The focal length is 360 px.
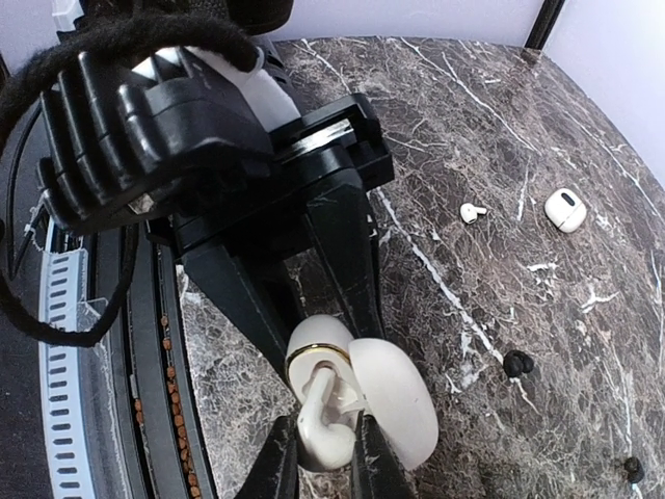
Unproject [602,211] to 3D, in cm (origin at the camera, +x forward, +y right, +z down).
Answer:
(34.4, 34.5, -4.8)

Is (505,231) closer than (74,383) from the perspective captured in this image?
No

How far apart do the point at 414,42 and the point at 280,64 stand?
0.44m

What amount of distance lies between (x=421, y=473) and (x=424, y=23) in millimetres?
667

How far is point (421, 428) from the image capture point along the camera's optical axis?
93 mm

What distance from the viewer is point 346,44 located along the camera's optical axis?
46.3 centimetres

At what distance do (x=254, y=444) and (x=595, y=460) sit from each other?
28.2 centimetres

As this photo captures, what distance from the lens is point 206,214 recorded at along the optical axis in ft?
0.40

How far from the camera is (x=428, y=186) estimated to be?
33.0cm

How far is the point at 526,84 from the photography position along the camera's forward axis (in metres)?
0.47

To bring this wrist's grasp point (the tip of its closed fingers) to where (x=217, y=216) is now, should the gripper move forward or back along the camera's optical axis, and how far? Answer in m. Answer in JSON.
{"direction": "forward", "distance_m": 0.027}

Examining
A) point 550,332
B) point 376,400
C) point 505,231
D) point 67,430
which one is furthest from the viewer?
point 505,231

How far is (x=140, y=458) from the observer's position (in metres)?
0.19

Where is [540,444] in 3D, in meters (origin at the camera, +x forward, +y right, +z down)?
(0.213, 0.170, 0.151)

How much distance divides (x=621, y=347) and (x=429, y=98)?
1.192 feet

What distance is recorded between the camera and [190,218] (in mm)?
122

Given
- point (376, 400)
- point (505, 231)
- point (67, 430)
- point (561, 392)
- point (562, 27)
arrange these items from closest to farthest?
point (376, 400), point (67, 430), point (561, 392), point (505, 231), point (562, 27)

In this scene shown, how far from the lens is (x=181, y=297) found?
25.4 cm

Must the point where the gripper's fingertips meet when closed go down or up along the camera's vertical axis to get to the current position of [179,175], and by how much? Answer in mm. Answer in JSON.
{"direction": "up", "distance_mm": 64}

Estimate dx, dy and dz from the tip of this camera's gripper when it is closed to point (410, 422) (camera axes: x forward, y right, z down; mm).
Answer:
(-2, 25, -3)

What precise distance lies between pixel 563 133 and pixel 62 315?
62.7 centimetres

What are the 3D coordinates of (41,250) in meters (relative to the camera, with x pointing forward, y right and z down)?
(0.256, -0.258, -0.001)

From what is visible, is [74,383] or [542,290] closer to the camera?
[74,383]

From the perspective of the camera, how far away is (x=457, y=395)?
233 mm

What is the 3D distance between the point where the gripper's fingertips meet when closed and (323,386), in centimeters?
1.4

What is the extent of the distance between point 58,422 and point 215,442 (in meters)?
0.12
